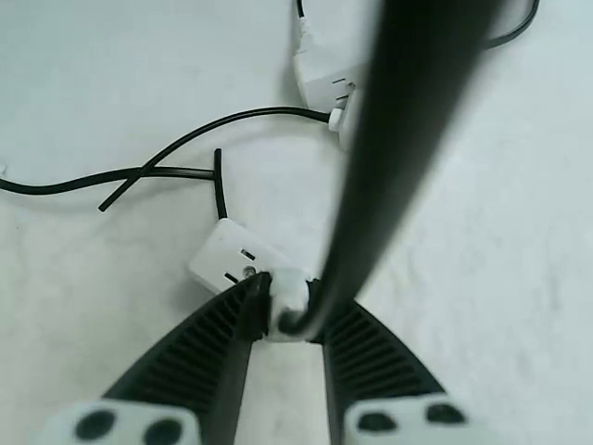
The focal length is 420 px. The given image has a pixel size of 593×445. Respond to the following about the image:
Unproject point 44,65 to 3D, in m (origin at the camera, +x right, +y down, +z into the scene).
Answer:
(-0.161, -0.097, 0.256)

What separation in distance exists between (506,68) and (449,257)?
0.10 metres

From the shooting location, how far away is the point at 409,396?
0.08 metres

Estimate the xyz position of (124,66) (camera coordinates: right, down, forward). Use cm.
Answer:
(-10.7, -9.2, 24.7)

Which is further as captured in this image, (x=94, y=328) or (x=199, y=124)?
(x=199, y=124)

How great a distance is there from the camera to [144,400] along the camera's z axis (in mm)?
79

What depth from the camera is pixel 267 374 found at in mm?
177

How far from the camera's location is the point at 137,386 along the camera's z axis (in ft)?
0.27

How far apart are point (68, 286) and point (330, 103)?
156 millimetres

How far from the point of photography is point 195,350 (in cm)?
9.5

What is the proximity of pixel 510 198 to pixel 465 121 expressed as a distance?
0.145ft

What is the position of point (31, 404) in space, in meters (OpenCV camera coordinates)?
(-0.123, 0.081, 0.186)

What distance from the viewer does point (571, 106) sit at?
20.0 centimetres

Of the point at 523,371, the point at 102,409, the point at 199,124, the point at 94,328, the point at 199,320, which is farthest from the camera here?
the point at 199,124

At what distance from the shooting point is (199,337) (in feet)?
0.33

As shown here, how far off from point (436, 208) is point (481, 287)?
4.0 cm

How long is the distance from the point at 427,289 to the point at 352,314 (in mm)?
78

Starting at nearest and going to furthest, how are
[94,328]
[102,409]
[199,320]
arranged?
[102,409], [199,320], [94,328]

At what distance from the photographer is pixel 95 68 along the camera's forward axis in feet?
0.82

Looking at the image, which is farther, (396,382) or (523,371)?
(523,371)

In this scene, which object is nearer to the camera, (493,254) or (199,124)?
(493,254)

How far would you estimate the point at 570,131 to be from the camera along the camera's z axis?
0.20m

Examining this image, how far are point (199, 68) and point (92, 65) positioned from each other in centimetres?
6.9
